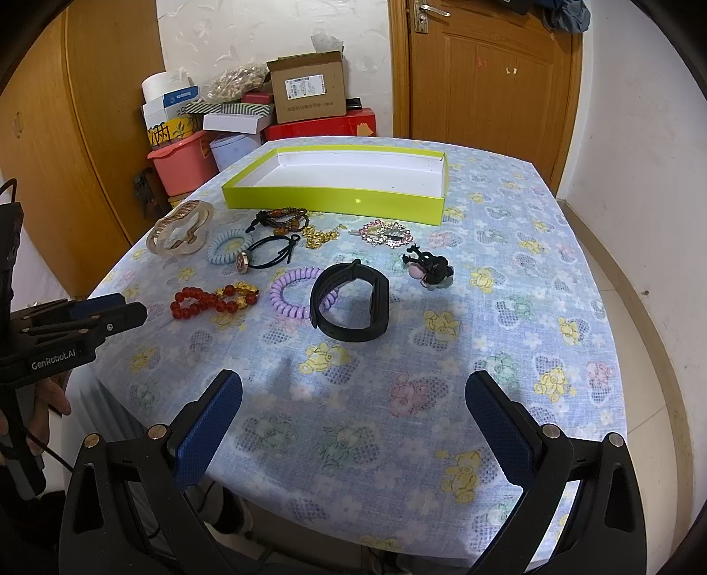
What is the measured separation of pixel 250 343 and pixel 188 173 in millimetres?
923

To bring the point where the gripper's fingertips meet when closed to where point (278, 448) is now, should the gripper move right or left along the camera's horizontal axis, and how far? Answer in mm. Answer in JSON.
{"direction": "left", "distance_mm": 44}

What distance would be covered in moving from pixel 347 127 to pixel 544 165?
991 millimetres

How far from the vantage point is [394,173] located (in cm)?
35.5

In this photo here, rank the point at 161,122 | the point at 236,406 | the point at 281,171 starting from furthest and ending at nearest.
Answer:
the point at 161,122 → the point at 281,171 → the point at 236,406

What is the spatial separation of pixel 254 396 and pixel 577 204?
5.290ft

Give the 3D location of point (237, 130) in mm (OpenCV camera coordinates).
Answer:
(-379, -547, 714)

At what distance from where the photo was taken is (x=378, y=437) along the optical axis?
13.8 cm

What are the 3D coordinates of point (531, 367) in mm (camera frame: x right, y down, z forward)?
(125, 50, 155)

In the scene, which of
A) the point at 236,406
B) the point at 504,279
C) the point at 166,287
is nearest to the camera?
the point at 236,406

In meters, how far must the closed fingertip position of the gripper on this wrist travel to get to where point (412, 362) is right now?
0.055

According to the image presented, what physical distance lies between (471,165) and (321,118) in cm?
65.2

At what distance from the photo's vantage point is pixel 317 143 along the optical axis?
19.39 inches

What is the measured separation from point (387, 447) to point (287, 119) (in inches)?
39.05

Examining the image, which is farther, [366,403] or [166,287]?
[166,287]

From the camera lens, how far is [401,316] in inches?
7.65

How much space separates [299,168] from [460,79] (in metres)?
0.886

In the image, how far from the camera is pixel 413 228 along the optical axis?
0.266 m

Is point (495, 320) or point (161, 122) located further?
point (161, 122)

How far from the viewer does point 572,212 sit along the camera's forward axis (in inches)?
41.31

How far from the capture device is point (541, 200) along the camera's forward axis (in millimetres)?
306

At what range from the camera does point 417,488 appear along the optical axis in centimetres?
11.6

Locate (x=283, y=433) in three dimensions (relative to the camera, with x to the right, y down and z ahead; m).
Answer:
(-0.041, 0.080, 0.141)

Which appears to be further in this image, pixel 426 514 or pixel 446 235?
pixel 446 235

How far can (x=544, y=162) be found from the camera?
3.198 ft

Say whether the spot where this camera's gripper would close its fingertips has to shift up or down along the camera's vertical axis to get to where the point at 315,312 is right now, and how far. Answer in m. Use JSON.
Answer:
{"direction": "up", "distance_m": 0.026}

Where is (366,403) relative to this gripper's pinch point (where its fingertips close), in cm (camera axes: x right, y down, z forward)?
(0.8, 2.7, 2.4)
